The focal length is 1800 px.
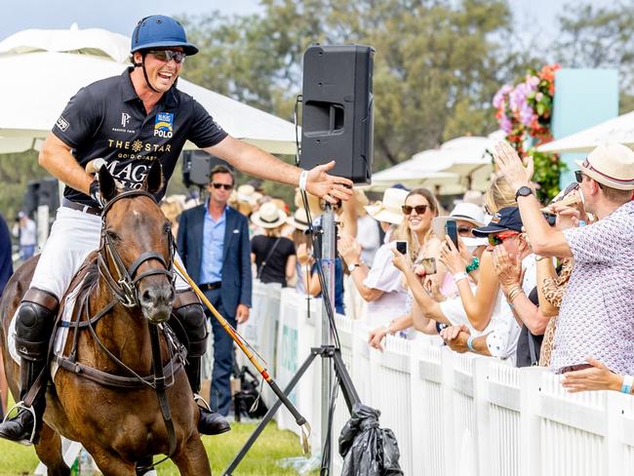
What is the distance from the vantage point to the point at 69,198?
35.7ft

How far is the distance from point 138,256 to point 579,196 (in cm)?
231

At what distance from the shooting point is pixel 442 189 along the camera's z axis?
2090 inches

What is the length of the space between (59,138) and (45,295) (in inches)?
36.8

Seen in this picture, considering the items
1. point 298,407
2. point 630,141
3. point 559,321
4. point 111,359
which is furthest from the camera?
point 298,407

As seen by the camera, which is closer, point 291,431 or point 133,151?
point 133,151

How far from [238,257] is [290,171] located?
8781 millimetres

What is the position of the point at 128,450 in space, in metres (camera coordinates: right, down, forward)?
(-1.02, 1.15, 9.75)

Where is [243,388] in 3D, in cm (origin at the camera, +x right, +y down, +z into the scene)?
(-81, 167, 1992)

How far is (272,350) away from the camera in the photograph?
20587mm

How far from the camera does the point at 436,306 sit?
37.8 ft

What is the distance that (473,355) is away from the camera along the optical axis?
9.09 meters

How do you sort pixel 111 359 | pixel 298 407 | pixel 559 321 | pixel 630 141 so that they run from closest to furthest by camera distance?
pixel 559 321, pixel 111 359, pixel 630 141, pixel 298 407

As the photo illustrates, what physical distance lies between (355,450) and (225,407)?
961cm

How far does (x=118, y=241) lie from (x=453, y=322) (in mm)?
3138

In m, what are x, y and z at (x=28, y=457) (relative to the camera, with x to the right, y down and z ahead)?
(-2.55, 1.94, 15.92)

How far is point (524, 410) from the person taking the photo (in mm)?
7792

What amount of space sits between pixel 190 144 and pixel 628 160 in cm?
908

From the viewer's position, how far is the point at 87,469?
48.9ft

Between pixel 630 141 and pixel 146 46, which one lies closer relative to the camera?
pixel 146 46

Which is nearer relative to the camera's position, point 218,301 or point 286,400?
point 286,400

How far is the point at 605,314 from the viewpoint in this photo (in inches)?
309

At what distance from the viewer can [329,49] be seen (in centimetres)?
1141
